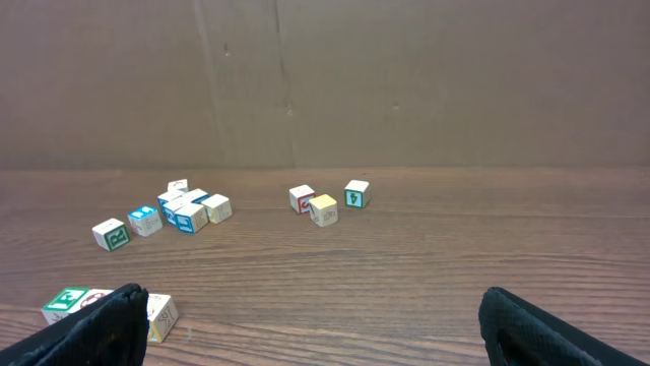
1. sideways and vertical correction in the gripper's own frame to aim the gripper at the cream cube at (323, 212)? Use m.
left 0.001 metres and down 0.155 metres
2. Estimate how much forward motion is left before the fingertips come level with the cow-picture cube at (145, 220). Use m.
0.326 metres
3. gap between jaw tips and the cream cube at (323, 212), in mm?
356 millimetres
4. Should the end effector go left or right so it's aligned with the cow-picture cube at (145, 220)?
left
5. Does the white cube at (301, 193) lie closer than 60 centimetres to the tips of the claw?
yes
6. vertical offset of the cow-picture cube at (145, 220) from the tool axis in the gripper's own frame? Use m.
down 0.171 metres
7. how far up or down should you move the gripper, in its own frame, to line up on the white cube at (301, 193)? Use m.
down 0.148 metres
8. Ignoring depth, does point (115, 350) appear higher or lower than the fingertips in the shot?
lower
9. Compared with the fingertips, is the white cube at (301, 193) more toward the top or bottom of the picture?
top
